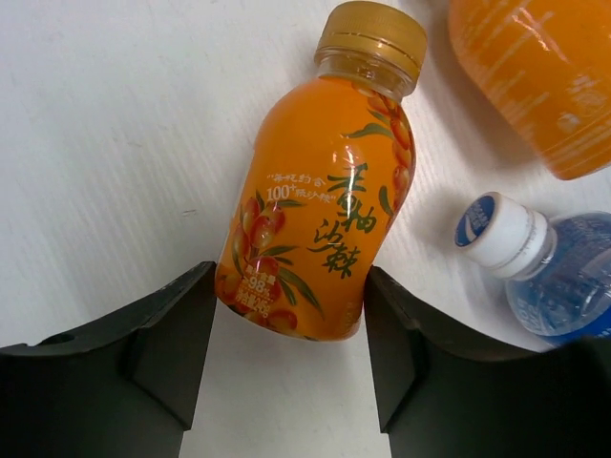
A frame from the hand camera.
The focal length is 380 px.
> Estimate depth: pixel (220,232). Use cm. Answer in JSON.
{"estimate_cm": 18.6}
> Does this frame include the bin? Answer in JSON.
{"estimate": false}
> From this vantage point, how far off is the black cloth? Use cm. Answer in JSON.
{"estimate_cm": null}
> Point to a blue bottle, then give the depth in cm. Answer in JSON.
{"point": [555, 277], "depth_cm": 15.1}
